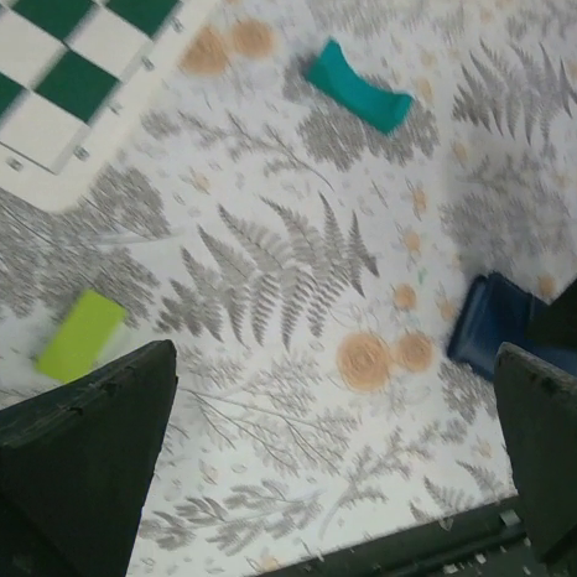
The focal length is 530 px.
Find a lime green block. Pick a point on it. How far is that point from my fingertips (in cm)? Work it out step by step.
Where the fingertips would meet: pixel (330, 352), depth ≈ 14.9 cm
Lime green block: pixel (93, 320), depth ≈ 28.7 cm
Ahead = object depth - fingertip depth = 28.7 - 14.9 = 13.8 cm
Right of the fingertips ≈ -13.0 cm
Down from the fingertips ≈ 0.0 cm
Distance = sqrt(ahead^2 + right^2 + down^2) = sqrt(13.8^2 + (-13.0)^2 + 0.0^2) = 19.0 cm
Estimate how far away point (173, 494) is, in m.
0.300
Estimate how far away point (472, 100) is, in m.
0.446
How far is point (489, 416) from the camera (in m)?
0.397
